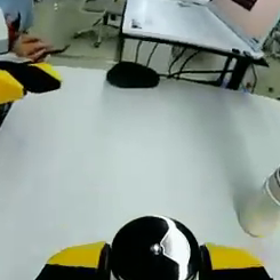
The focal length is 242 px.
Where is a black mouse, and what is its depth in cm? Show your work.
Location: (133, 75)
Opposite edges: (108, 73), (159, 78)
Size in the image = √((159 − 108)² + (78 − 73)²) = 51 px
Physical size ≈ 10.0 cm
Distance = focal length × physical size / size in the image = 242 × 10.0 / 51 = 47.5 cm
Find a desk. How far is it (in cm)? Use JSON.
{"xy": [176, 23], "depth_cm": 44.1}
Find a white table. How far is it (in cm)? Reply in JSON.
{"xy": [135, 160], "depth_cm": 31.4}
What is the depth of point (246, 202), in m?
0.277
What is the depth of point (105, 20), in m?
2.370
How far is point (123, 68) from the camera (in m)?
0.447
